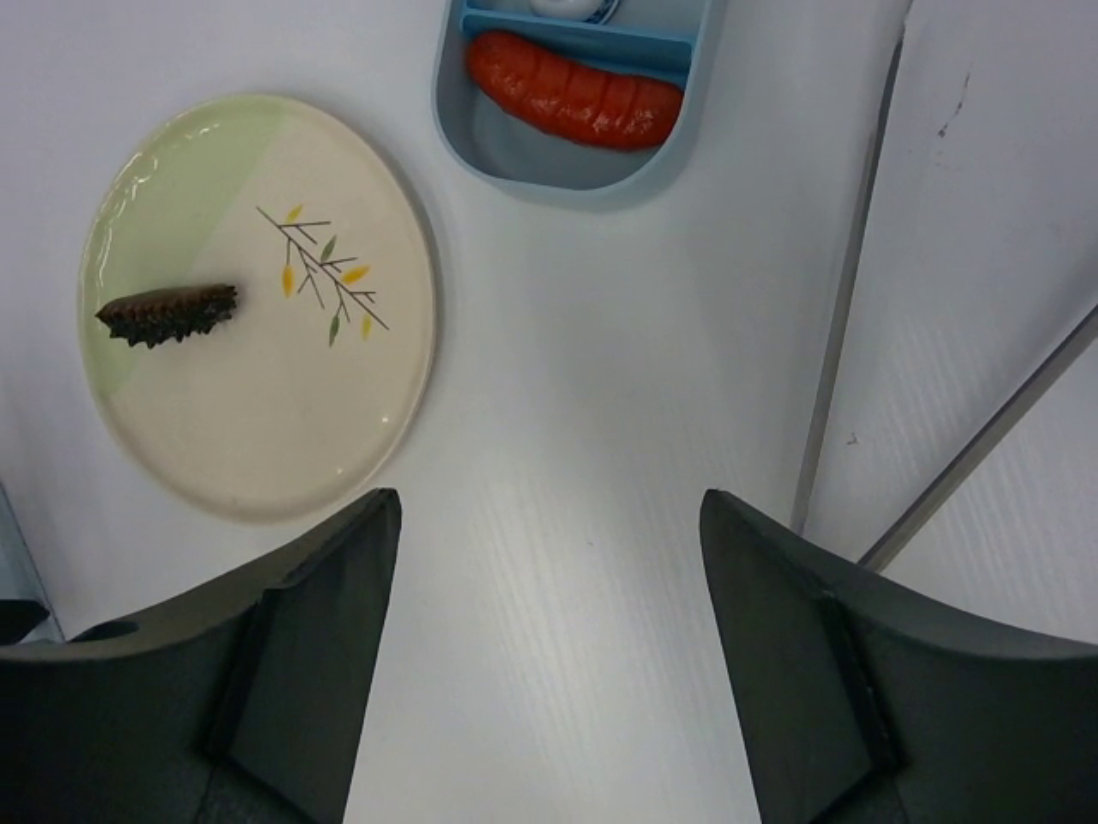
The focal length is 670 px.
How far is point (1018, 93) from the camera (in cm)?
24.4
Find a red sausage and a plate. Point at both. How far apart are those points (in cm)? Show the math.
Red sausage: at (573, 102), depth: about 25.9 cm
Plate: at (265, 419), depth: about 33.6 cm
Offset in the image plane: about 19.6 cm
Depth offset = 33.6 - 25.9 = 7.7 cm
Total distance = sqrt(offset in the image plane^2 + depth offset^2) = sqrt(19.6^2 + 7.7^2) = 21.1 cm
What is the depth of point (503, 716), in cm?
31.9
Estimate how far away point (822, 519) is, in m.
0.273
